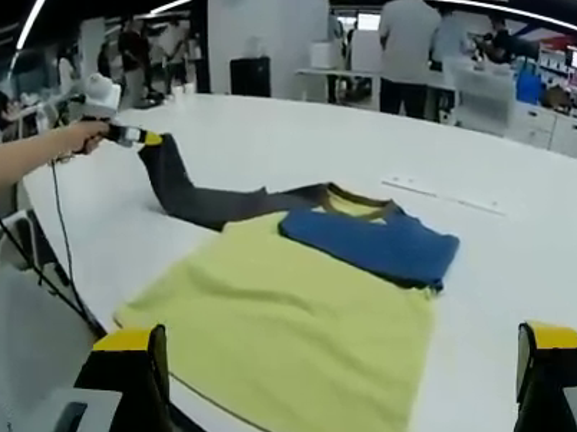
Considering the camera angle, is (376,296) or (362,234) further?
(362,234)

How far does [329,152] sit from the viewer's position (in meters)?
0.796

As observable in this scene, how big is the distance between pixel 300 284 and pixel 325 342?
97 millimetres

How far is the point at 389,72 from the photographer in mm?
1875

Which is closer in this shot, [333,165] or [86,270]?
[86,270]

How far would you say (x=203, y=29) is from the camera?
3.217 metres

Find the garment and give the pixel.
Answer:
(296, 332)

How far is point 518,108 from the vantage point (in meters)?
1.660

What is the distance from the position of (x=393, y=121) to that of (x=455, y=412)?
40.27 inches

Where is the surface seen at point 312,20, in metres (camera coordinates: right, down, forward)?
(0.186, -2.196, 2.921)

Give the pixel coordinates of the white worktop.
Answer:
[561,267]

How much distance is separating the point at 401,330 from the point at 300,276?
15.4 centimetres

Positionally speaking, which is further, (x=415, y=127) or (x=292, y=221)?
(x=415, y=127)

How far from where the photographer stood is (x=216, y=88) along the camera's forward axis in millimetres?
3271

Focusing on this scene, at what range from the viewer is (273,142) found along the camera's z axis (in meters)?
0.885

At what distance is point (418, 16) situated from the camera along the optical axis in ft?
5.190

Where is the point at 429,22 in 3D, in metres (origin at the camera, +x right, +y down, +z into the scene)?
(0.916, -1.330, 1.597)

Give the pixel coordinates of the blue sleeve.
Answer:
(376,241)

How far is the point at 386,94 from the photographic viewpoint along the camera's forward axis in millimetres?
2002

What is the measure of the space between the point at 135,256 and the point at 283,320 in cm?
28.6
